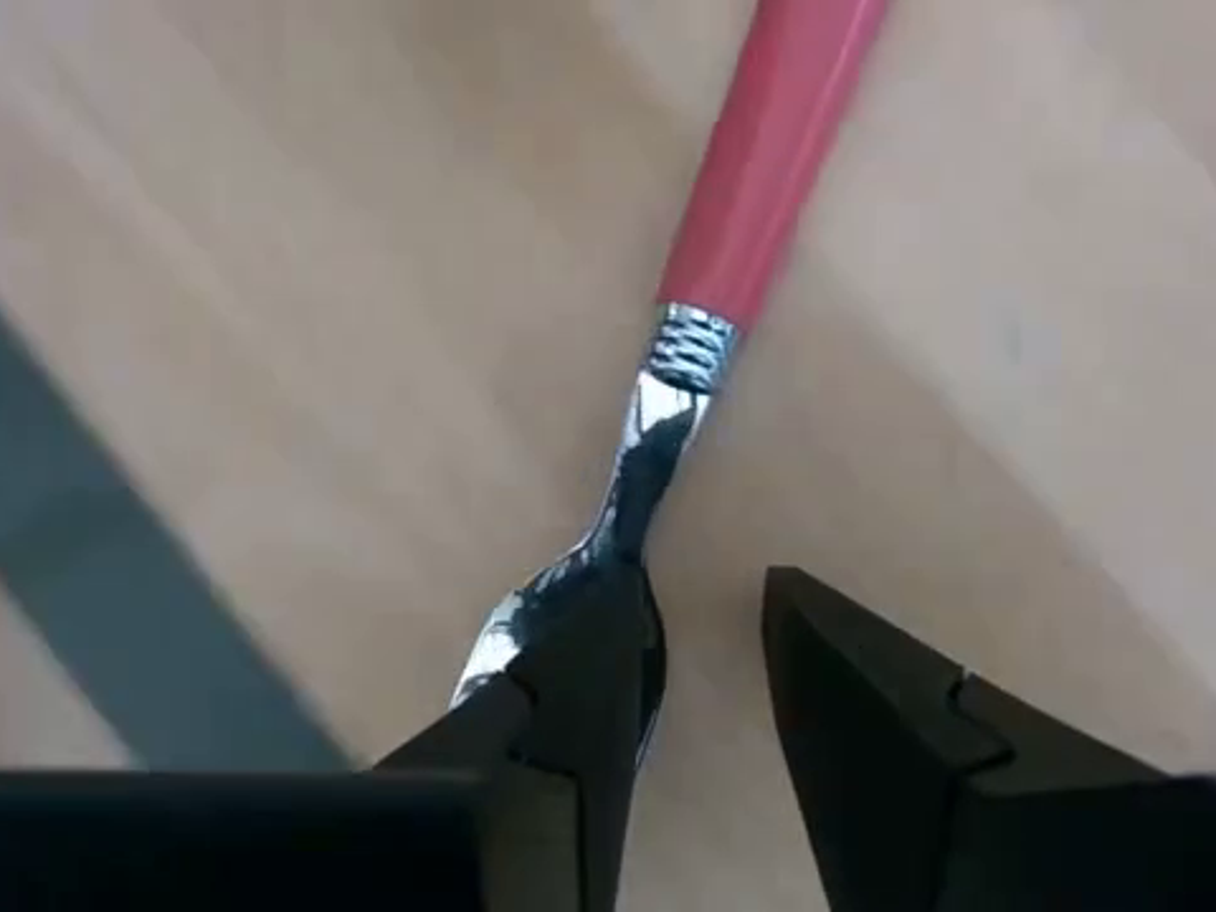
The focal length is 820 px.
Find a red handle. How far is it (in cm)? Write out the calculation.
Position in the image: (758, 155)
Endpoints: (714, 128), (816, 166)
Size in pixels = √((816 − 714)² + (166 − 128)²) = 109 px
True size ≈ 1.1 cm
Depth = focal length × true size ÷ size in pixels = 820 × 1.1 ÷ 109 = 8.3 cm
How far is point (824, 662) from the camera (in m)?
0.082
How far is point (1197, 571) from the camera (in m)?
0.092
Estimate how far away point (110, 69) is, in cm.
8.8
